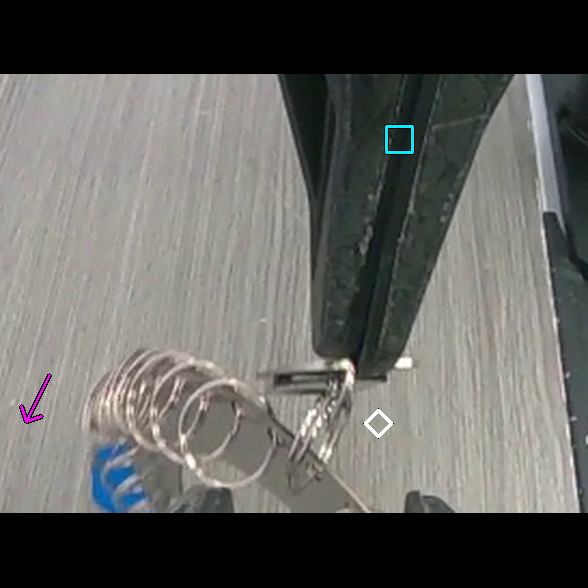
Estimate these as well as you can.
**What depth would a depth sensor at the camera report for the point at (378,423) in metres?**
around 0.345m

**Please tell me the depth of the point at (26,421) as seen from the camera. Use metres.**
around 0.341m

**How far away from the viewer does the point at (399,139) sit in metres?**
around 0.118m

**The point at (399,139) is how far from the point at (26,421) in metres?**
around 0.264m

